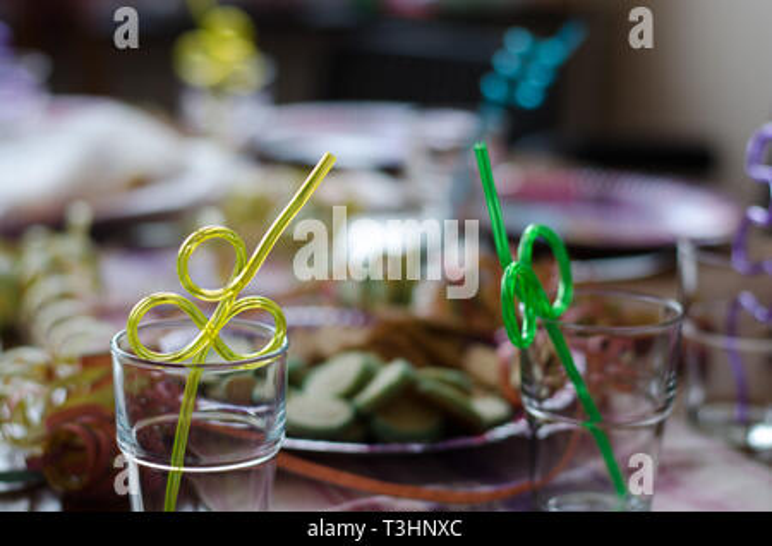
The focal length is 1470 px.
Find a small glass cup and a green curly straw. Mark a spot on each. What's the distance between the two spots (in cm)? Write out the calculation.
Small glass cup: pixel (618, 392), depth ≈ 72.0 cm
Green curly straw: pixel (541, 304), depth ≈ 68.0 cm
Difference in the image plane ≈ 6.0 cm
Depth difference = 72.0 - 68.0 = 4.0 cm
Straight-line distance = sqrt(difference in the image plane^2 + depth difference^2) = sqrt(6.0^2 + 4.0^2) = 7.2 cm
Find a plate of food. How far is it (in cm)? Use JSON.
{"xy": [390, 383], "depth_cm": 77.2}
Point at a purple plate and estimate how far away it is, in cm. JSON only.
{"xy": [615, 208], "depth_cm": 132.9}
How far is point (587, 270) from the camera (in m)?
1.110
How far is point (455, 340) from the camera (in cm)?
89.0
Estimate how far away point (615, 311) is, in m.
0.744
